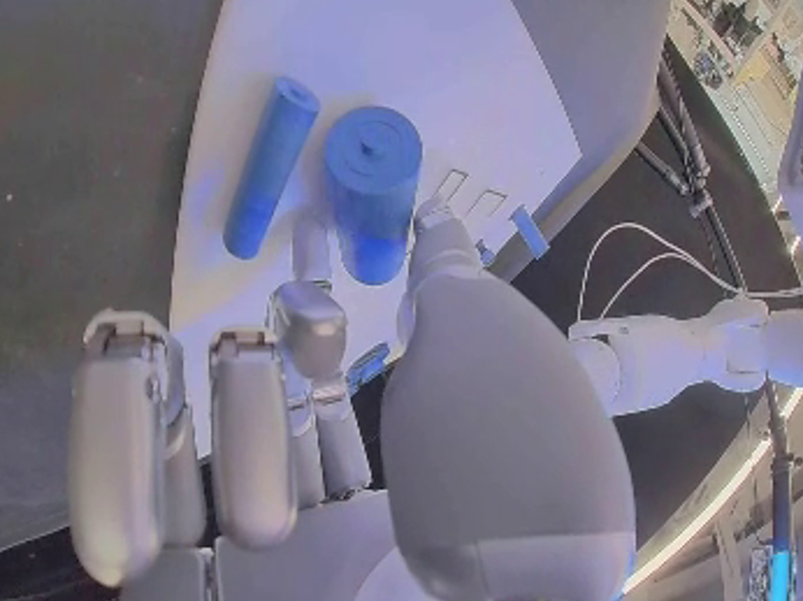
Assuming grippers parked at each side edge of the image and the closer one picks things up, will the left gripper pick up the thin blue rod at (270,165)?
yes
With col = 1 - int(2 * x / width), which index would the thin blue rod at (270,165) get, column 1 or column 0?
column 1
